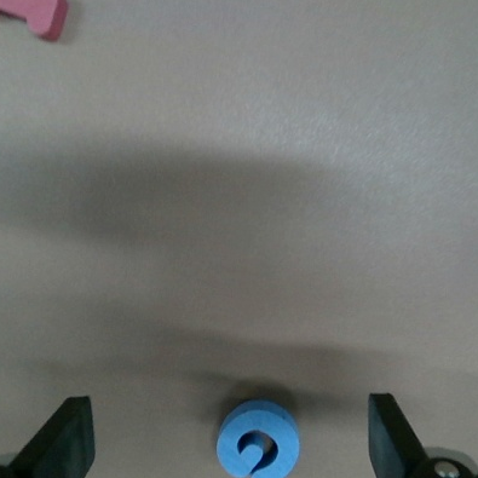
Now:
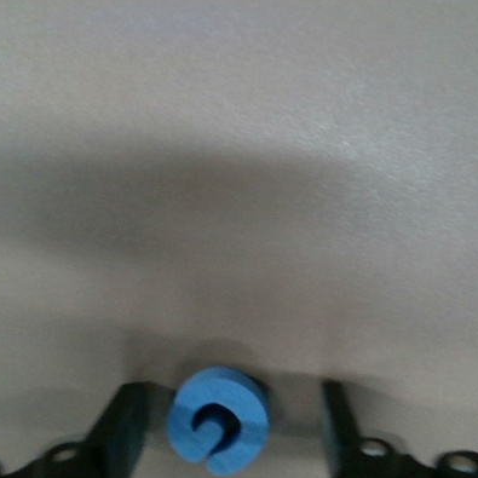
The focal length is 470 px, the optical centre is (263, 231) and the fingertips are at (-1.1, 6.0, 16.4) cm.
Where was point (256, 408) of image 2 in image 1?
[289, 433]
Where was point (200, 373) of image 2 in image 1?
[242, 405]
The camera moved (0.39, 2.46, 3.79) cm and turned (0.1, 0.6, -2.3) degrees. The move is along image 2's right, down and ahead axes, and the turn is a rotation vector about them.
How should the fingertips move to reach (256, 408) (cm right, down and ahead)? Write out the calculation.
Same point in image 1: (289, 433)
Lens distortion: small
Corrected for the turn = (289, 433) rotated by (-0.1, -0.6, 2.3) degrees = (276, 435)
Parallax in y = 435 − 408 = 27 px
Pixels from centre = 435 − 231 = 204 px
Depth = (focal length × move down − pixels from centre × move ahead) / parallax = (470 × 2.46 − 204 × 3.79) / 27 = (1156.2 − 773.16) / 27 = 383.04 / 27 = 14.2 cm
Right of the camera = (x − centre x) × depth / focal length = (256 − 263) × 14.2 / 470 = -0.2 cm
Down from the camera = (y − centre y) × depth / focal length = (408 − 231) × 14.2 / 470 = 5.3 cm
From the fingertips = (right, down, depth) − fingertips = (-0.2, 5.3, 14.2) − (-1.1, 6.0, 16.4) = (0.9, -0.7, -2.2) cm
Between the fingers? yes
